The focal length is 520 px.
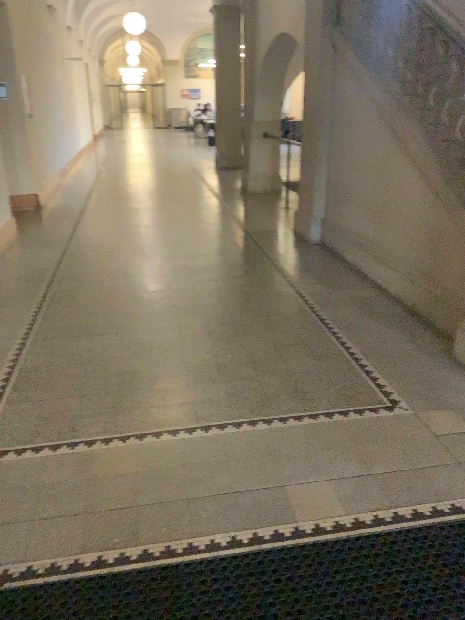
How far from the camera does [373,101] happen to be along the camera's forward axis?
428 cm

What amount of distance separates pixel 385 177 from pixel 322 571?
3.20m

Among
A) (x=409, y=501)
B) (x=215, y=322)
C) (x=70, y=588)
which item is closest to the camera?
(x=70, y=588)

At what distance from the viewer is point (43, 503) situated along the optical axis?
6.81 ft

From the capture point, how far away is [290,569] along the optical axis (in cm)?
179

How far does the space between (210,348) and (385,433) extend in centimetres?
127

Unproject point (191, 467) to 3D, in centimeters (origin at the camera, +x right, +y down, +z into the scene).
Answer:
(-18, 72, 228)

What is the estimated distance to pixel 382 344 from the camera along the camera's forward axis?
3381 mm

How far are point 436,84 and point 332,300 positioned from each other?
66.9 inches

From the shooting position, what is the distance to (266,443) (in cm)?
243

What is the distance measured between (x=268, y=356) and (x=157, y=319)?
3.19 ft

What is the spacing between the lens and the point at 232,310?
395 centimetres

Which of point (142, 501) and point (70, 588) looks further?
point (142, 501)

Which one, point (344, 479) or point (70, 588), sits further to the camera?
point (344, 479)

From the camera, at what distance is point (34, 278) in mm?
4695

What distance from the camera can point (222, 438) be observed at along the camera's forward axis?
247 centimetres

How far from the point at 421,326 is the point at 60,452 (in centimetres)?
253

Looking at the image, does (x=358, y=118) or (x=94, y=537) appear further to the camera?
(x=358, y=118)

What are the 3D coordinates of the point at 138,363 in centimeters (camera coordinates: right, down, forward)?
(-57, 37, 317)

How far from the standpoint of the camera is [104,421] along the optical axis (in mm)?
2609

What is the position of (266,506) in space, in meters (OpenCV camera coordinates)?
(0.14, 0.81, 2.06)

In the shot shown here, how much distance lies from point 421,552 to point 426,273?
2.22 m

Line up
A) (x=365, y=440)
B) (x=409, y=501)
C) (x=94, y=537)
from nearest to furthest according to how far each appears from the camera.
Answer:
(x=94, y=537), (x=409, y=501), (x=365, y=440)
